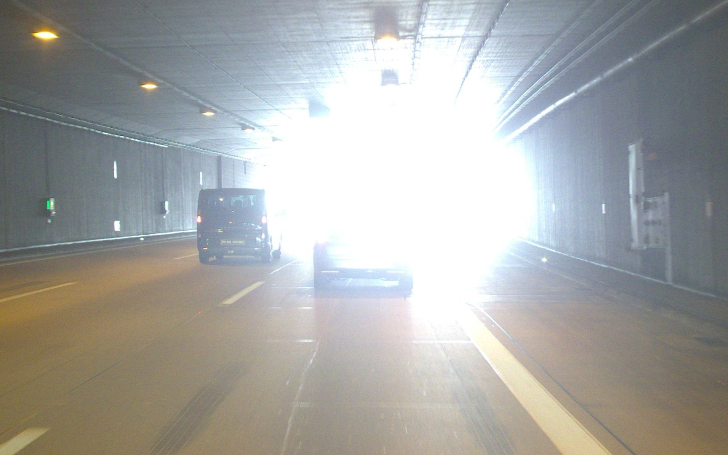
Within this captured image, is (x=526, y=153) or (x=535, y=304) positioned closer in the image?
(x=535, y=304)

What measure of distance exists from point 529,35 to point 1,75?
45.0ft

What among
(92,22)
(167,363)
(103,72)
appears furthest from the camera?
(103,72)

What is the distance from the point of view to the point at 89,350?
14410 millimetres

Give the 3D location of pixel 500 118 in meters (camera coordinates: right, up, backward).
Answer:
(5.78, 4.57, -57.79)

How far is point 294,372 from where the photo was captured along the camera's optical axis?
12.7 metres

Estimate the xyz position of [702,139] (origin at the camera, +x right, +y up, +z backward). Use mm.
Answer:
(5319, 1370, -21485)

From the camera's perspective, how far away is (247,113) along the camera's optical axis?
51804 millimetres

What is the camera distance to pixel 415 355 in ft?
46.8

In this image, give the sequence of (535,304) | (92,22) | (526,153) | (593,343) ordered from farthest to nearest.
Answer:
1. (526,153)
2. (92,22)
3. (535,304)
4. (593,343)

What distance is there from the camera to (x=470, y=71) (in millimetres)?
37249

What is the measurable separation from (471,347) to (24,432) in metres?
6.81

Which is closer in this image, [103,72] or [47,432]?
[47,432]

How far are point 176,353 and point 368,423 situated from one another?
16.1ft

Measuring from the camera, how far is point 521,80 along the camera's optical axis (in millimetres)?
40683

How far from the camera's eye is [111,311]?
19643 millimetres

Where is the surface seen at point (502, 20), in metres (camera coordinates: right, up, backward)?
(2.74, 4.07, -27.10)

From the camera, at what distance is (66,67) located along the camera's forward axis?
33164mm

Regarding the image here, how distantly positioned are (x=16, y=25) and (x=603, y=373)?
16.2 metres

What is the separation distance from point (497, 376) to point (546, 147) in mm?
34213

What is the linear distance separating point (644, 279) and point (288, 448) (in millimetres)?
18552

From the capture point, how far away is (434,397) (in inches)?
437

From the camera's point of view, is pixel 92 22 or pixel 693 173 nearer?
pixel 693 173
